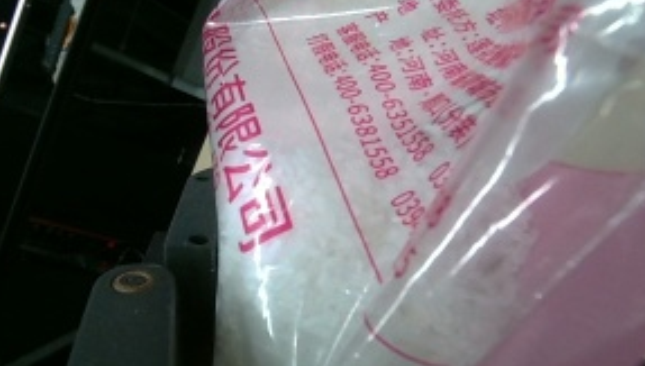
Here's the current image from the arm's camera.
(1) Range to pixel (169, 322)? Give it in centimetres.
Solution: 6.2 centimetres.
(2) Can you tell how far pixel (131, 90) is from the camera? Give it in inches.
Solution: 66.0 inches.
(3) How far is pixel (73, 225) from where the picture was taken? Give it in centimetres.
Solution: 169.9 centimetres.
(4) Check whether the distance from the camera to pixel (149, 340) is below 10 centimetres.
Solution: Yes.
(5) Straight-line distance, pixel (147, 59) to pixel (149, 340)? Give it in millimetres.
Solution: 1825 millimetres.
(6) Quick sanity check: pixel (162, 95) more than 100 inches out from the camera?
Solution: No.
